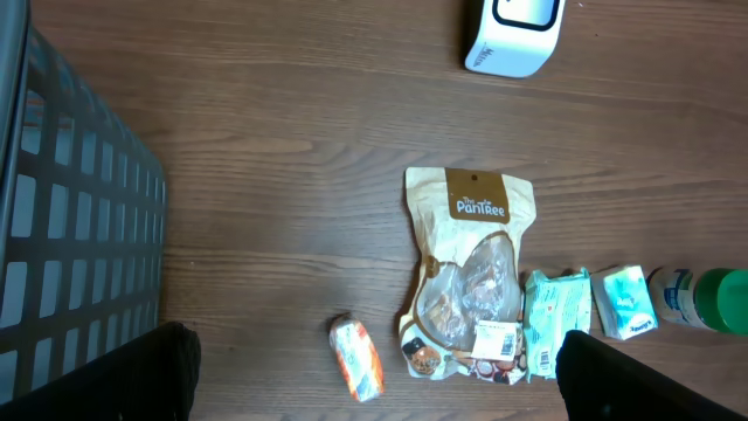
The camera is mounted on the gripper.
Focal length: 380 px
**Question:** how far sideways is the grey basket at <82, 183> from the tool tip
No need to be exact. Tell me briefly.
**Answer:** Close to 0.15 m to the left.

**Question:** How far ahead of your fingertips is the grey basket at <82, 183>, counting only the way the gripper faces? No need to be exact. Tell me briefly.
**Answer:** About 0.11 m.

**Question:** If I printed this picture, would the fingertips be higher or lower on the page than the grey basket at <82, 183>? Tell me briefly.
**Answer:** The fingertips are lower in the picture.

